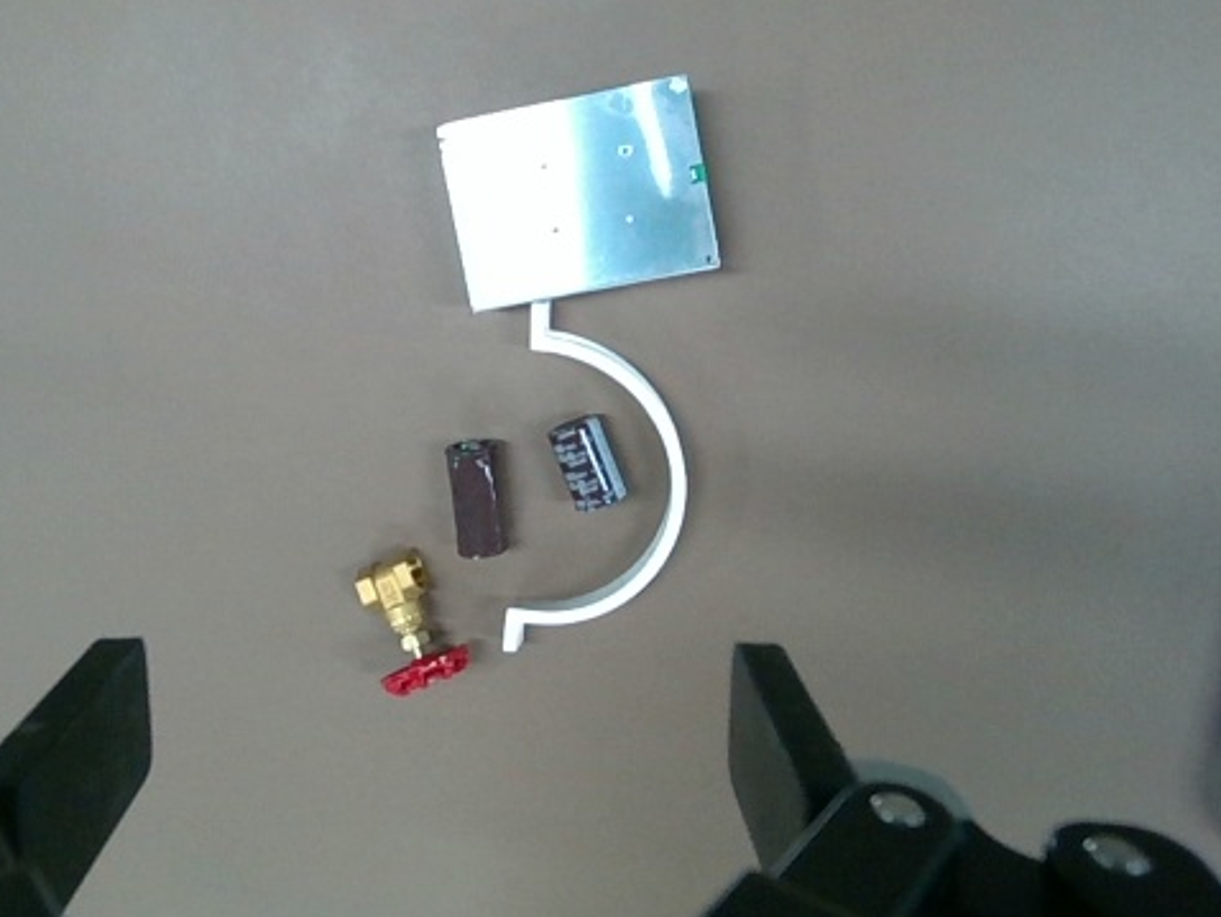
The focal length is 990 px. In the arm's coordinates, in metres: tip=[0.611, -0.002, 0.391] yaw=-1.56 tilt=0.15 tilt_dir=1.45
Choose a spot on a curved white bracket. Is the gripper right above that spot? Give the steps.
Curved white bracket: at (576, 348)
Spot straight below the gripper: (586, 384)
Offset right in the picture ≈ -0.004 m
Offset up in the picture ≈ 0.022 m
Picture right, in the arm's axes = (cos(yaw), sin(yaw)) = (cos(-1.56), sin(-1.56)) = (0.011, -1.000)
Picture up, in the arm's axes = (-sin(yaw), cos(yaw)) = (1.000, 0.011)
Move = offset right × picture right + offset up × picture up = -0.004 × (0.011, -1.000) + 0.022 × (1.000, 0.011) = (0.022, 0.004) m
Goal = tip + move = (0.611, -0.002) + (0.022, 0.004) = (0.633, 0.002) m
Length of the move = √(0.022² + 0.004²) = 0.022 m
Lined up (within 0.02 m)? 0.022 ≥ 0.02, so no
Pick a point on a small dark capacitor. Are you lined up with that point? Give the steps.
Small dark capacitor: at (478, 522)
Spot straight below the gripper: (586, 384)
Offset right in the picture ≈ -0.060 m
Offset up in the picture ≈ -0.076 m
Picture right, in the arm's axes = (cos(yaw), sin(yaw)) = (cos(-1.56), sin(-1.56)) = (0.011, -1.000)
Picture up, in the arm's axes = (-sin(yaw), cos(yaw)) = (1.000, 0.011)
Move = offset right × picture right + offset up × picture up = -0.060 × (0.011, -1.000) + (-0.076) × (1.000, 0.011) = (-0.077, 0.059) m
Goal = tip + move = (0.611, -0.002) + (-0.077, 0.059) = (0.534, 0.057) m
Length of the move = √((-0.077)² + 0.059²) = 0.097 m
Lined up (within 0.02 m)? 0.097 ≥ 0.02, so no
